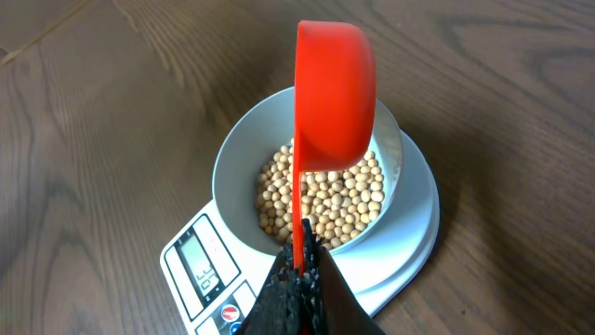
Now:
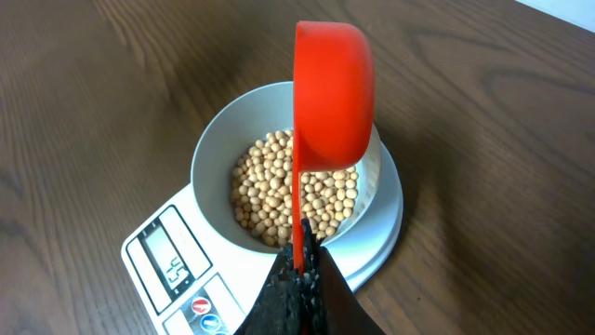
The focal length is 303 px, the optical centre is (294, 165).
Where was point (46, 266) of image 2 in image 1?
[99, 273]
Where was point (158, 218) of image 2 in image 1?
[192, 226]
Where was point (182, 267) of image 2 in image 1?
[213, 274]
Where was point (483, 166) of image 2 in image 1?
[537, 160]
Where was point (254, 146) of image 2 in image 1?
[279, 152]
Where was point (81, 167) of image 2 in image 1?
[129, 182]
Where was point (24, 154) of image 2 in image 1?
[86, 173]
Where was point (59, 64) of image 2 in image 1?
[115, 92]
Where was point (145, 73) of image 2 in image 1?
[184, 92]
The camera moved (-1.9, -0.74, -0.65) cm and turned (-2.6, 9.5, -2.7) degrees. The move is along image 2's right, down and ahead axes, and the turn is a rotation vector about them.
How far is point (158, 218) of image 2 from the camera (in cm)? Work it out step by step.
In image 1: (192, 226)
Lens distortion: small
With the camera's turn undone = (192, 226) rotated by (2.6, -9.5, 2.7) degrees = (131, 209)
Disparity in x = 131 - 158 = -27 px
Pixels from centre = 131 - 294 = -163 px
Depth = (focal length * move right - pixels from centre * move ahead) / disparity = (303 * (-1.9) - (-163) * (-0.65)) / (-27) = (-575.7 - 105.95) / (-27) = -681.65 / (-27) = 25.2 cm
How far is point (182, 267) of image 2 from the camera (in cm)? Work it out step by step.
In image 1: (213, 274)
Lens distortion: small
With the camera's turn undone = (213, 274) rotated by (2.6, -9.5, 2.7) degrees = (153, 260)
Disparity in x = 153 - 182 = -29 px
Pixels from centre = 153 - 294 = -141 px
Depth = (focal length * move right - pixels from centre * move ahead) / disparity = (303 * (-1.9) - (-141) * (-0.65)) / (-29) = (-575.7 - 91.65) / (-29) = -667.35 / (-29) = 23.0 cm
